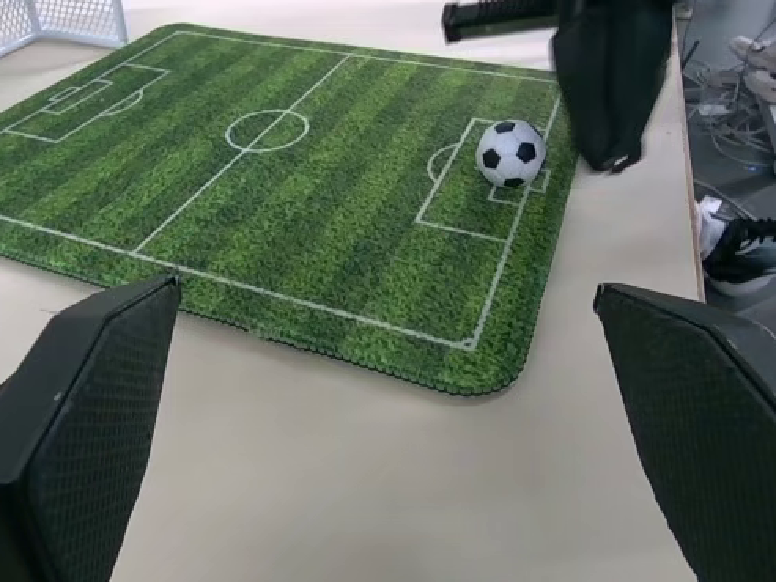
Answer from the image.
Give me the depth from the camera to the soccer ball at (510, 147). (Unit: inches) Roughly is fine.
Roughly 8 inches from the viewpoint.

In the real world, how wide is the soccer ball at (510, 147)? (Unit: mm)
I'd say 22 millimeters.

